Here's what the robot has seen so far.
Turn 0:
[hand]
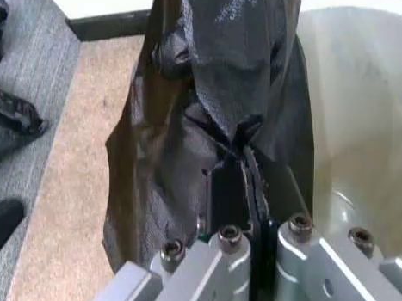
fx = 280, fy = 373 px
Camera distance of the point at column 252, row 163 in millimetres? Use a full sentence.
The point at column 252, row 163 has a depth from the camera of 119 millimeters.
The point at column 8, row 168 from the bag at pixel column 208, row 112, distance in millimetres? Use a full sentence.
Measured in 3D, the distance from the point at column 8, row 168 to the bag at pixel column 208, row 112 is 733 millimeters.
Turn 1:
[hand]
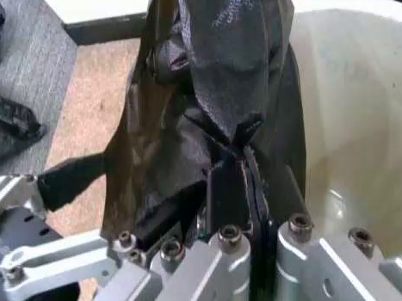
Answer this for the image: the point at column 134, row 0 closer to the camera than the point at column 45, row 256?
no
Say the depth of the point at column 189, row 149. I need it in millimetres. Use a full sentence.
The camera sees the point at column 189, row 149 at a depth of 140 millimeters.
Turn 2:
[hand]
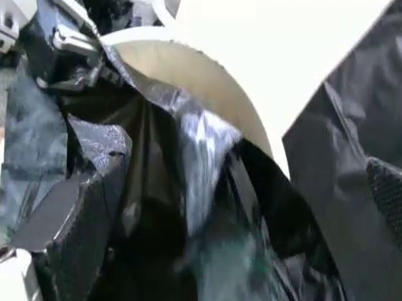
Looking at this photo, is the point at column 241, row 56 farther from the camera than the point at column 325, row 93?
yes
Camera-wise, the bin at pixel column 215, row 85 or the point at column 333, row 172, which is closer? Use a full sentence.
Looking at the bin at pixel column 215, row 85 and the point at column 333, row 172, the camera sits closer to the bin at pixel column 215, row 85.
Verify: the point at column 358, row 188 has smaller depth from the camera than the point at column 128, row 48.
no
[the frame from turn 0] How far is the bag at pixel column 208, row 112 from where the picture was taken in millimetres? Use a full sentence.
From where the picture was taken, the bag at pixel column 208, row 112 is about 133 millimeters away.
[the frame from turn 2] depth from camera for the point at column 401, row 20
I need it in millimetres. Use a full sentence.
The range from the camera to the point at column 401, row 20 is 318 millimeters.
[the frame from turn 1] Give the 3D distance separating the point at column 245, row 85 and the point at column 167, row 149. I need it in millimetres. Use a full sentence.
Measured in 3D, the distance from the point at column 245, row 85 to the point at column 167, row 149 is 48 millimeters.
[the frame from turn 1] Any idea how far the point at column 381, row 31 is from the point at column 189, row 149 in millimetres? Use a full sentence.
The 3D distance between the point at column 381, row 31 and the point at column 189, row 149 comes to 167 millimeters.
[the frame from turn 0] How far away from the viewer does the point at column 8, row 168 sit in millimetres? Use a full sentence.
The depth of the point at column 8, row 168 is 695 millimeters.
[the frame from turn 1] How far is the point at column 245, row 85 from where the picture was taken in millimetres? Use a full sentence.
The point at column 245, row 85 is at a depth of 127 millimeters.
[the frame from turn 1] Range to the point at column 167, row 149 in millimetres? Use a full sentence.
The camera is separated from the point at column 167, row 149 by 148 millimeters.
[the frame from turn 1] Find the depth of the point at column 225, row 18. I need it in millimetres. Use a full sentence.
The point at column 225, row 18 is at a depth of 126 millimeters.
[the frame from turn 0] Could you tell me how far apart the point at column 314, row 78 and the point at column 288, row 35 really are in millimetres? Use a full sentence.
The vector from the point at column 314, row 78 to the point at column 288, row 35 has a length of 140 millimeters.
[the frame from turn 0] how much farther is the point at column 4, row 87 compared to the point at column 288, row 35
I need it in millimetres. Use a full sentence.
Behind the point at column 288, row 35, at a greater camera distance, sits the point at column 4, row 87, by 662 millimeters.
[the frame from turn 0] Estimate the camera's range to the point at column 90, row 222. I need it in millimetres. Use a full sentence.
The distance between the lens and the point at column 90, row 222 is 564 millimeters.
